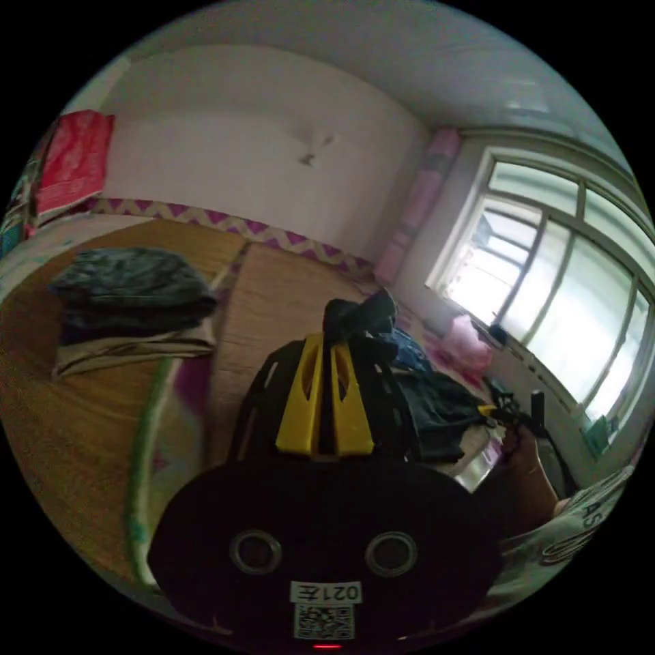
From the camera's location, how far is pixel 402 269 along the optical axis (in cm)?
240.3

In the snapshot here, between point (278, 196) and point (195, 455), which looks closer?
point (195, 455)

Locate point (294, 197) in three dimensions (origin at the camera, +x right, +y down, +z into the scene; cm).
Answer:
(-44.2, -158.2, 193.3)

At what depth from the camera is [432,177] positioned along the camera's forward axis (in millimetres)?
1782

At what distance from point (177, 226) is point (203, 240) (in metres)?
0.633

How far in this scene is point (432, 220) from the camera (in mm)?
2025

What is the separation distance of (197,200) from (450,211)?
299.9 centimetres

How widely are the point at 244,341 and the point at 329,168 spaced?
231.8 cm

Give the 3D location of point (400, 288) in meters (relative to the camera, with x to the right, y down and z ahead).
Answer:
(0.902, -0.572, 2.416)

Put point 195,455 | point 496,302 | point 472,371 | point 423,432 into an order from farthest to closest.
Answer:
point 496,302
point 472,371
point 423,432
point 195,455

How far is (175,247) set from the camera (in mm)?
1014

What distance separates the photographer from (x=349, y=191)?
80.11 inches

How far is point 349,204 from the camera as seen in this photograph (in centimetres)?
214.4

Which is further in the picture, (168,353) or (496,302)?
(496,302)

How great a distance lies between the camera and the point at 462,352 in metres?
1.252

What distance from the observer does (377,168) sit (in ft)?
6.207

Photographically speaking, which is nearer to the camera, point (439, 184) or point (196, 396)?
point (196, 396)

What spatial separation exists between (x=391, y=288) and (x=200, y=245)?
2216mm

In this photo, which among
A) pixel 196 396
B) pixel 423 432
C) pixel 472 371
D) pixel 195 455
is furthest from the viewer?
pixel 472 371

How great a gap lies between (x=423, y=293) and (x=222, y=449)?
2.348 m

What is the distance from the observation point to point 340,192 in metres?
2.023

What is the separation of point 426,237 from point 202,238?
2.502m

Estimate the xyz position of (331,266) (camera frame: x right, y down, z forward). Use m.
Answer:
(0.001, -0.854, 2.446)
